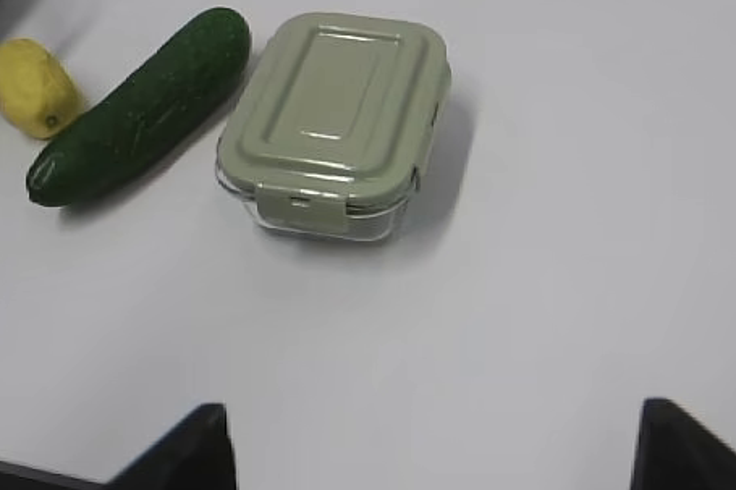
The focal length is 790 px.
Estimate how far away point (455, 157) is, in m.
0.472
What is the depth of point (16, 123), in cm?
46.1
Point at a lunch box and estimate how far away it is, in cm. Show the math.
Position in the image: (327, 139)
Edges: (241, 98), (428, 149)
Size in the image = √((428 - 241)² + (149 - 98)²) = 194 px
Actual size ≈ 10.4 cm
Distance = focal length · actual size / size in the image = 790 · 10.4 / 194 = 42.4 cm
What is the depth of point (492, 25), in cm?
54.2
